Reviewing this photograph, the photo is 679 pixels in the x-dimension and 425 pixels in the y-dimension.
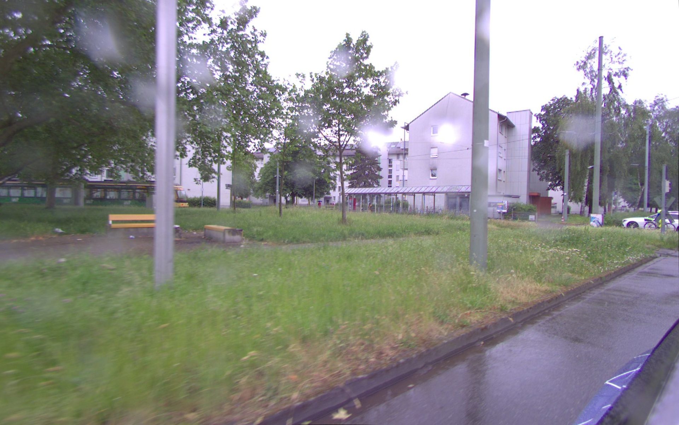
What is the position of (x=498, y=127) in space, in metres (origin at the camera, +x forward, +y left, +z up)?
(39.72, -18.44, 8.77)

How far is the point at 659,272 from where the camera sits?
8264mm

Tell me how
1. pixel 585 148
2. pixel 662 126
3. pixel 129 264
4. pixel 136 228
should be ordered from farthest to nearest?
1. pixel 662 126
2. pixel 585 148
3. pixel 136 228
4. pixel 129 264

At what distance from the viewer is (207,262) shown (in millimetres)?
5498

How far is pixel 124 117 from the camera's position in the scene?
45.4ft

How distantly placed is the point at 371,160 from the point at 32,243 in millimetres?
70142

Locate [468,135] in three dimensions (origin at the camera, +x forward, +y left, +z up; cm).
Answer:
(4196, -1592, 842)

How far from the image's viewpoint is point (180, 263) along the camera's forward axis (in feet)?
17.5

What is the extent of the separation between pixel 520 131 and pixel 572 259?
1630 inches

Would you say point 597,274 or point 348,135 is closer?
point 597,274

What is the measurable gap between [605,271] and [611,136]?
35.4m

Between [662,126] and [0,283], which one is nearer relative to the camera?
[0,283]

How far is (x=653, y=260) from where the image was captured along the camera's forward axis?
10096mm

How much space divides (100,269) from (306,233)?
328 inches

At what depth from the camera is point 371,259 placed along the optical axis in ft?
21.6

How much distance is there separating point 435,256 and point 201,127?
9822mm

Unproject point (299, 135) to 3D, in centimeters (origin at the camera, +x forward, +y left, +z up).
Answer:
(1998, 202, 398)

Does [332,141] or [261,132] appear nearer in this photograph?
[261,132]

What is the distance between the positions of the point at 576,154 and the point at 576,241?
28420mm

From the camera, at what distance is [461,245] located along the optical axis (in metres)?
8.01

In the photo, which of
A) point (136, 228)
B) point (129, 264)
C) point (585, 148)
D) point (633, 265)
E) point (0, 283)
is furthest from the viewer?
point (585, 148)

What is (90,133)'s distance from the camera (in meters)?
13.6

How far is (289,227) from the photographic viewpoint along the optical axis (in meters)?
14.7
